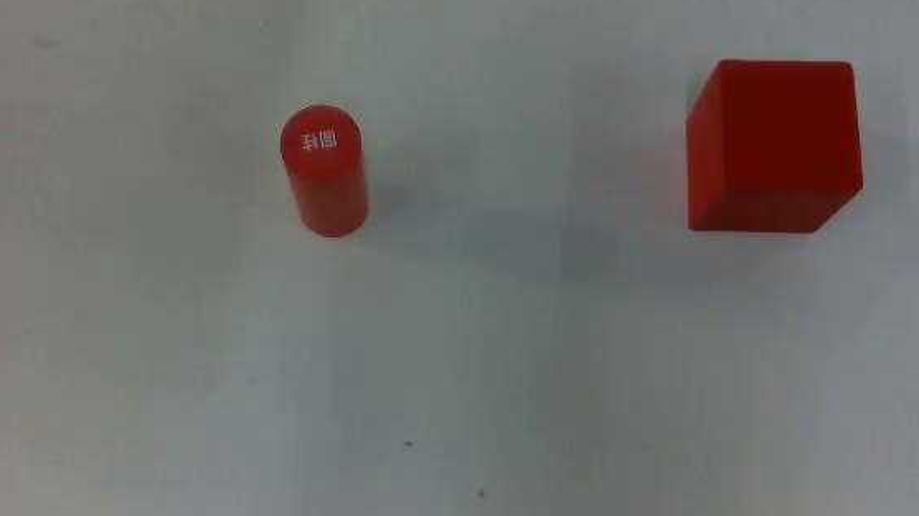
1. I'm about to grab the red cube seen at 776,144. How wide is it? Answer in a sentence.
For the red cube seen at 776,144, the width is 7 cm.
2. Could you tell me the width of the cylinder seen at 327,172? Answer in a sentence.
For the cylinder seen at 327,172, the width is 3 cm.
3. Camera distance of the red cube seen at 776,144? Answer in a sentence.
The red cube seen at 776,144 sits 36 cm from the camera.
4. What's the camera depth reading for the cylinder seen at 327,172? Answer in a sentence.
In this image, the depth of the cylinder seen at 327,172 is roughly 35 cm.
